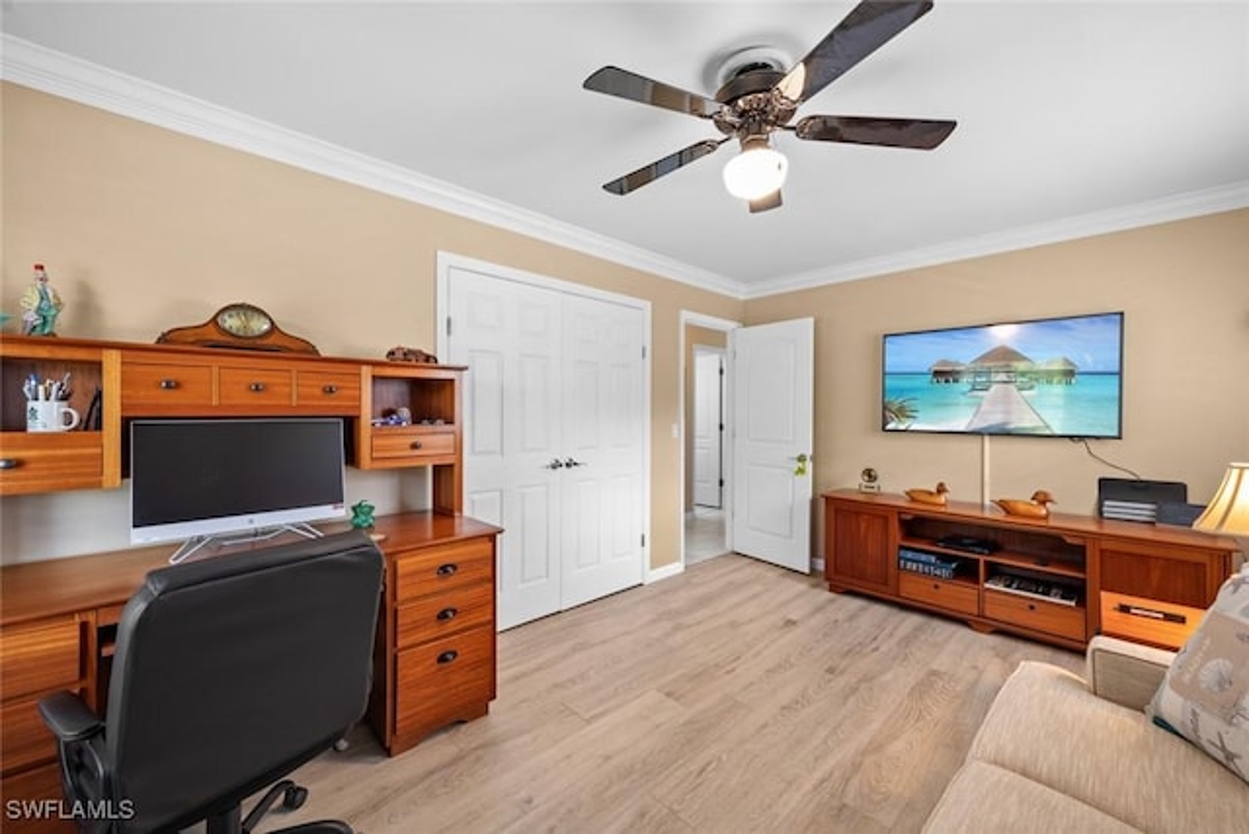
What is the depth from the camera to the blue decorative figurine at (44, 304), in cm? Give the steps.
Opposite edges: (41, 263), (40, 336)
Physical size across the view ~ 23.0 cm
Size in the image = sqrt((41 - 40)**2 + (336 - 263)**2) = 73 px
Focal length ~ 500 px
Distance = focal length * physical size / size in the image = 500 * 23.0 / 73 = 157.5 cm
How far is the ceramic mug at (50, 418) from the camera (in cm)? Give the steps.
Opposite edges: (25, 416), (80, 416)
Physical size across the view ~ 17.0 cm
Size in the image = 80 - 25 = 55 px
Distance = focal length * physical size / size in the image = 500 * 17.0 / 55 = 154.5 cm
